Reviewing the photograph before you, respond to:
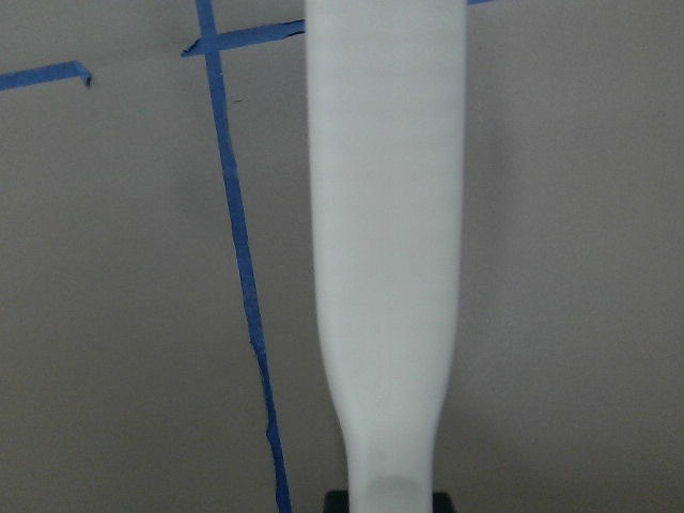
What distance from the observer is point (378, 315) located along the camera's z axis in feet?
0.392

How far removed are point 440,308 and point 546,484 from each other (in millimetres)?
274

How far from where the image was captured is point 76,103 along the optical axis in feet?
1.065

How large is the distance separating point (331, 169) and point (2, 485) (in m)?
0.389

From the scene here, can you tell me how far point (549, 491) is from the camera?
0.331m

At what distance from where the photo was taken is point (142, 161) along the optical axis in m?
0.326

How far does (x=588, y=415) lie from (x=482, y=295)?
0.348 feet

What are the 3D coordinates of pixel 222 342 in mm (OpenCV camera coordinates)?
(-82, 60, 336)

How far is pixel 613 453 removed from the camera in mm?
326

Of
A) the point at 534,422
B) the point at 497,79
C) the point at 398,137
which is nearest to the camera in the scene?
the point at 398,137

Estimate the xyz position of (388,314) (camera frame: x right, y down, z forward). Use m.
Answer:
(0.011, 0.014, 0.119)

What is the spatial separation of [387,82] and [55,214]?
30.0 centimetres

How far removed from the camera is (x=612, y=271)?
31.3 cm

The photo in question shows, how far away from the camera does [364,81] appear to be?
117 mm

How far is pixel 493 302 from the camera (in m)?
0.320

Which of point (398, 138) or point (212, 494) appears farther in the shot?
point (212, 494)

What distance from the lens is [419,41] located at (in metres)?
0.116

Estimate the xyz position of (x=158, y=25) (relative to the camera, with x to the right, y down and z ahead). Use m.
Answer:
(-0.118, -0.147, 0.315)

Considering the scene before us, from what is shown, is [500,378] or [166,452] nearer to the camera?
[500,378]

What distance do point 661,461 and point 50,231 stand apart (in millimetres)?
436

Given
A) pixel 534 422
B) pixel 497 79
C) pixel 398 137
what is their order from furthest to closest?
pixel 534 422 → pixel 497 79 → pixel 398 137

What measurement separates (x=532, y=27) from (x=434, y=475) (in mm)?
295

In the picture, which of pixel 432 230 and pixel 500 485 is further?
pixel 500 485
